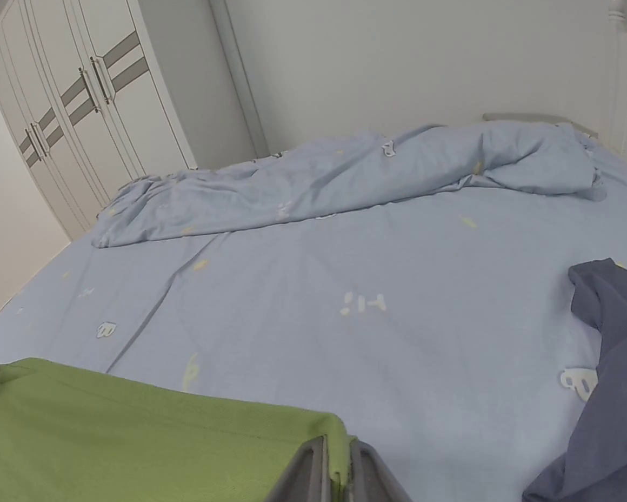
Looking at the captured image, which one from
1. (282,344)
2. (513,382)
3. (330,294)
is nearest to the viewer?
(513,382)

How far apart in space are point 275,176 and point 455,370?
0.507 meters

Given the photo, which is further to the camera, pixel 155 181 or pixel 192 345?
pixel 155 181

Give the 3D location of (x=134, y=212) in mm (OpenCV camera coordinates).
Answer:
(-547, -134, 791)

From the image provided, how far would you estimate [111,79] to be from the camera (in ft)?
3.289

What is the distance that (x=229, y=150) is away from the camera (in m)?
1.367

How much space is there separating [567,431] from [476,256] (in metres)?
0.222

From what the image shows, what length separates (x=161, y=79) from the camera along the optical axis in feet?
3.180

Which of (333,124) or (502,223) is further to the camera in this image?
(333,124)

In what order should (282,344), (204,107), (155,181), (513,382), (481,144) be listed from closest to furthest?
(513,382) < (282,344) < (481,144) < (155,181) < (204,107)

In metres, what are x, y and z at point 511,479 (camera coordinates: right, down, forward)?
(0.129, 0.142, 0.117)

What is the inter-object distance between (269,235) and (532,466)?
46.6cm

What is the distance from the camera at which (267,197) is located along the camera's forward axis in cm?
55.7

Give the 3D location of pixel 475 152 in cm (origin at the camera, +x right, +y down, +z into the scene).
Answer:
(29.8, -19.3, 47.4)

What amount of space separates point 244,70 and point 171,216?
109.3 cm

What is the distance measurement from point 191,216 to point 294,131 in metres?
1.030

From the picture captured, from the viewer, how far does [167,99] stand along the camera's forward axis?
3.333ft

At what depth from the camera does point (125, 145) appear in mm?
1194

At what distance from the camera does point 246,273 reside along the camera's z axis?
40.2 cm

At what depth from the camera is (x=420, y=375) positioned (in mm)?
204

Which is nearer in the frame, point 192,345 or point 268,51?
point 192,345

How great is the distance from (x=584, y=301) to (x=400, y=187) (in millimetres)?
344

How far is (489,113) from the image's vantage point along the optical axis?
1.119m
